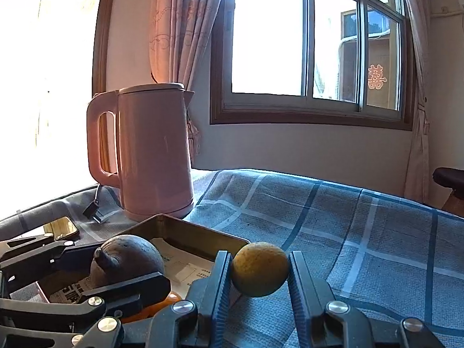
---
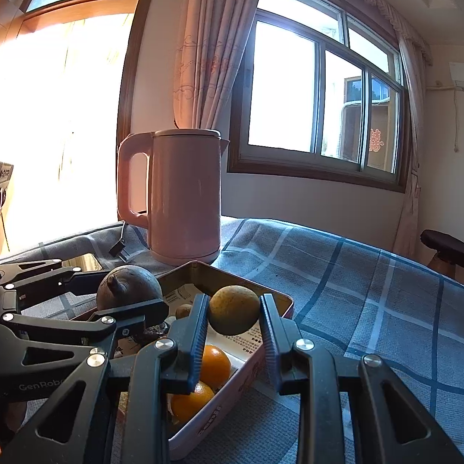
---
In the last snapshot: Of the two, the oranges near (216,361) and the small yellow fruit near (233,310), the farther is the oranges.
